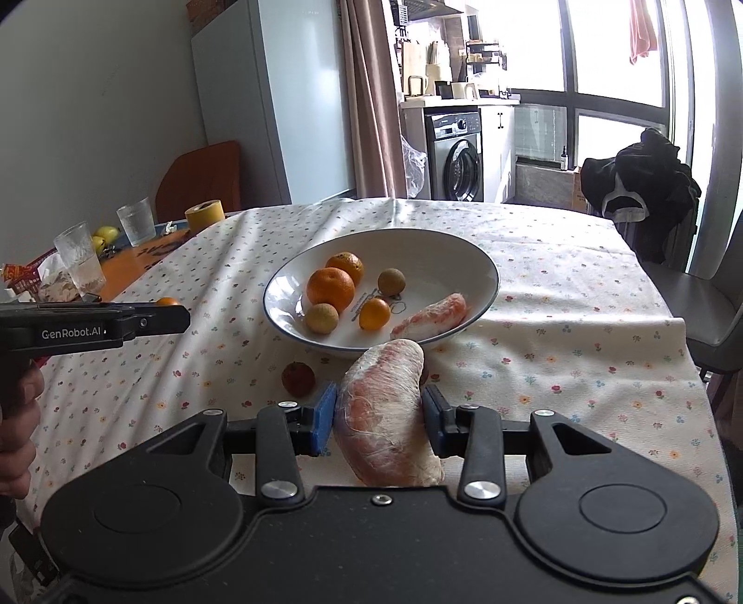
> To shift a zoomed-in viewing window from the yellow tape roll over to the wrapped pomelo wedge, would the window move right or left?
right
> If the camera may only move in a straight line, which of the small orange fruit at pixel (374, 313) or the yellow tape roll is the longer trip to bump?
the yellow tape roll
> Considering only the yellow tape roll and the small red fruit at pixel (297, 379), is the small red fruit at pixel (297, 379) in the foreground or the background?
the foreground
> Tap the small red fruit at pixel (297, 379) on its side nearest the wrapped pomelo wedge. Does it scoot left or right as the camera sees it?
left
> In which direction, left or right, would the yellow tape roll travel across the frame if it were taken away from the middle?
left
